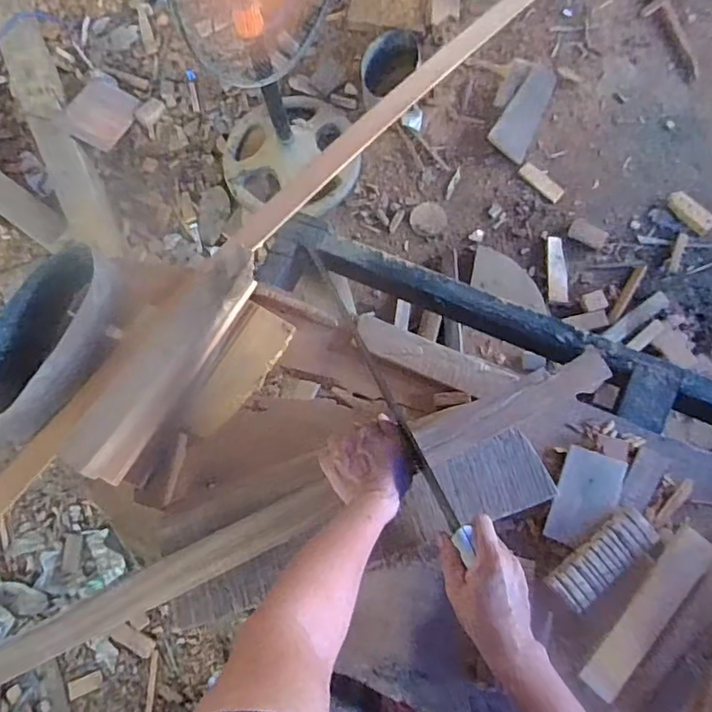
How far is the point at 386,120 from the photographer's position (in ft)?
2.816

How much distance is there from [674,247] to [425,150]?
721mm

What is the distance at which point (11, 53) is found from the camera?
1.718 m

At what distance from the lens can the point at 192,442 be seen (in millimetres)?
729

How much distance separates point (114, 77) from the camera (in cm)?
173.0

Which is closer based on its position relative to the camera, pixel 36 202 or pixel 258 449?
pixel 258 449

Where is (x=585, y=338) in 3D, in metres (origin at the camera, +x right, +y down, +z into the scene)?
(0.314, -0.024, 0.752)

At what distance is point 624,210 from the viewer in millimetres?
1481

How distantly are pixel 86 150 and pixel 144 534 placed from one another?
1346 millimetres

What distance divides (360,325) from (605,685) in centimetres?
50.4

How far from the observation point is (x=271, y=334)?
0.759 metres

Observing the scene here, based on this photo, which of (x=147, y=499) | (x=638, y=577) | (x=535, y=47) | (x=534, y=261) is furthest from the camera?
(x=535, y=47)

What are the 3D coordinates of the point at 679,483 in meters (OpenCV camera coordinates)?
(0.396, 0.156, 0.670)

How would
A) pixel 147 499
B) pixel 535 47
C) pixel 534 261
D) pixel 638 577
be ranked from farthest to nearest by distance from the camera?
pixel 535 47 > pixel 534 261 > pixel 147 499 > pixel 638 577

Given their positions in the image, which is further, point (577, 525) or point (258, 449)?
point (258, 449)

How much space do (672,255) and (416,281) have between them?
1.003 meters

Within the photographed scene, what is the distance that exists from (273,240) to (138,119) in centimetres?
115.4

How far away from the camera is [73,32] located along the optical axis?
180.7cm

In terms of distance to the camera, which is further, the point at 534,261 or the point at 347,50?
the point at 347,50

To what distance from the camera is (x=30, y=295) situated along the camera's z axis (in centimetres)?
74.0

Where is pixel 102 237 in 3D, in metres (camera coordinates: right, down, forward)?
(-0.727, -0.339, 1.597)

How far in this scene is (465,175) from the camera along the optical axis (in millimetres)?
1554

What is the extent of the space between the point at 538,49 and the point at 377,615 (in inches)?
65.20
